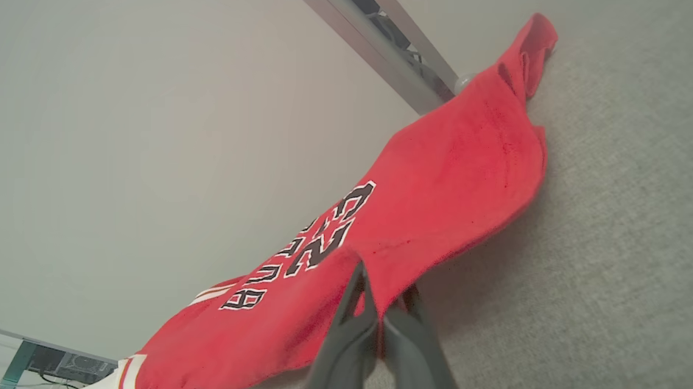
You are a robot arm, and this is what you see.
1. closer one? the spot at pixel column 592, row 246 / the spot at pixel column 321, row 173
spot at pixel column 592, row 246
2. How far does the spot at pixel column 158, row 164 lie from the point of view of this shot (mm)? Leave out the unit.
550
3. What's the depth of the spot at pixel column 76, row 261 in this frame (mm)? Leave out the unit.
693
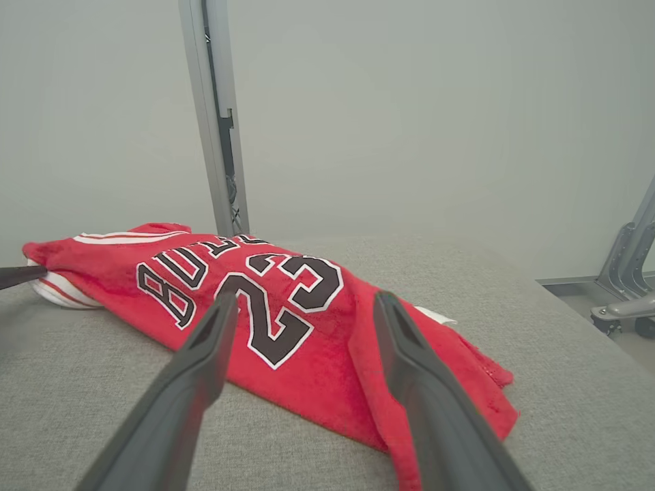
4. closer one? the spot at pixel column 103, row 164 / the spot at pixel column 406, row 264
spot at pixel column 406, row 264
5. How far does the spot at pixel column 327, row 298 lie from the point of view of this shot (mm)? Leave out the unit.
230
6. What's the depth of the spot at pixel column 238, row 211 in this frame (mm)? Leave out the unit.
704
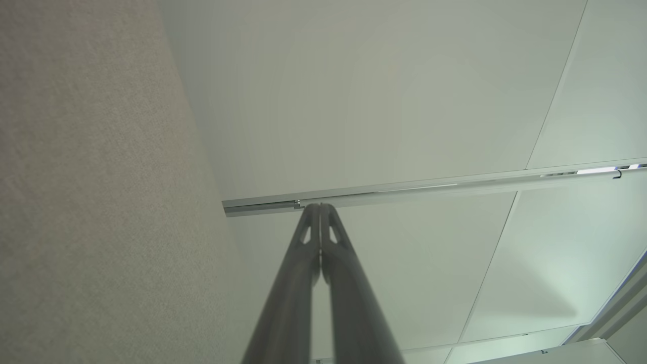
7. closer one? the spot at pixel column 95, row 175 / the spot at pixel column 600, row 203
spot at pixel column 95, row 175
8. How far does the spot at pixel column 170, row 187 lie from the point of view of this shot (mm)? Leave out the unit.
268
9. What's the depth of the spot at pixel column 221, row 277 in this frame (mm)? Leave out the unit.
381
